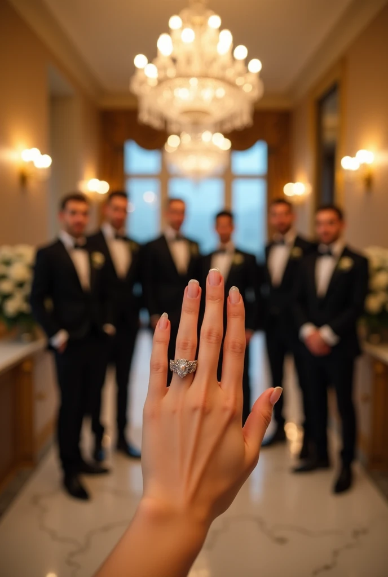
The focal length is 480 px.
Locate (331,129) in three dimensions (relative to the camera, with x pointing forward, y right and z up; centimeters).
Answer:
(647, 187, 217)

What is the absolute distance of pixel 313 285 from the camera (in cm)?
309

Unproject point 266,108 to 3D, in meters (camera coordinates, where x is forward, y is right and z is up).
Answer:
(7.63, 1.16, 2.89)

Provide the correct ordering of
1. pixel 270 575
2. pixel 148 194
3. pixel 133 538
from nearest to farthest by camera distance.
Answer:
pixel 133 538 < pixel 270 575 < pixel 148 194

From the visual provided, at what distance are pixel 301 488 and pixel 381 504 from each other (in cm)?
46

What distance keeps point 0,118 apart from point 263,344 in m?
2.75

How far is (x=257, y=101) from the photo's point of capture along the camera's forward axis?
7414 millimetres

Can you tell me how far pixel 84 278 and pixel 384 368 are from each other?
206cm

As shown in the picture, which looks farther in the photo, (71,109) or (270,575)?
(71,109)

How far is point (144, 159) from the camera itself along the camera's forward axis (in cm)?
848

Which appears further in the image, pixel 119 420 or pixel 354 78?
pixel 354 78

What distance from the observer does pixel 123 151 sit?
26.2 ft

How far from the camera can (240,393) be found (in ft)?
2.37

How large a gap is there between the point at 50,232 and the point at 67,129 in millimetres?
1393

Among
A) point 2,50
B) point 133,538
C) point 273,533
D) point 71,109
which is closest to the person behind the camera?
point 133,538

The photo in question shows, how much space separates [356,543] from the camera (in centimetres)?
232

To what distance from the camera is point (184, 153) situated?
614 centimetres

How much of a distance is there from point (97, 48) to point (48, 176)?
1.77 metres

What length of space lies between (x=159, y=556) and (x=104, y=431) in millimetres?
2981

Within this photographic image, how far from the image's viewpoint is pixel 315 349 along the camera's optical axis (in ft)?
9.87

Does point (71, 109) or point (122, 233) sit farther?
point (71, 109)

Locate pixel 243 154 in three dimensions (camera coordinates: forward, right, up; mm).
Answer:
(8430, 885, 2375)

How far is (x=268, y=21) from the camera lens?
4.60 m
